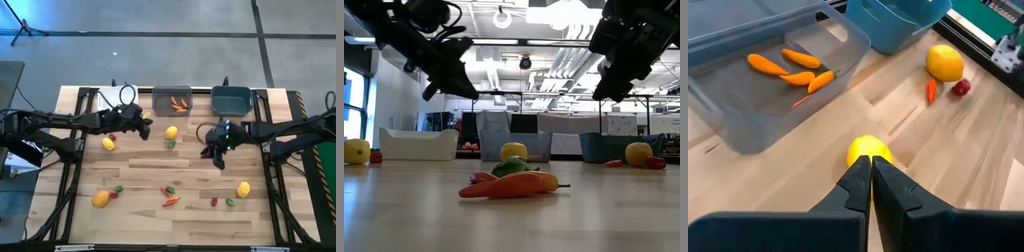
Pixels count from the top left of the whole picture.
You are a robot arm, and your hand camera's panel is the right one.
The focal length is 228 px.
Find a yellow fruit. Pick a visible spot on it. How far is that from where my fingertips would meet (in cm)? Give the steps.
Where the fingertips would meet: pixel (872, 167), depth ~ 11.0 cm
Yellow fruit: pixel (868, 148), depth ~ 23.6 cm
Ahead = object depth - fingertip depth = 23.6 - 11.0 = 12.6 cm
Right of the fingertips ~ 0.7 cm
Down from the fingertips ~ 0.2 cm
Distance = sqrt(ahead**2 + right**2 + down**2) = sqrt(12.6**2 + 0.7**2 + 0.2**2) = 12.6 cm
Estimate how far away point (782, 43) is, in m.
0.338
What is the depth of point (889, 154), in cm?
24.0
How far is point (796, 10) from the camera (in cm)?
32.6
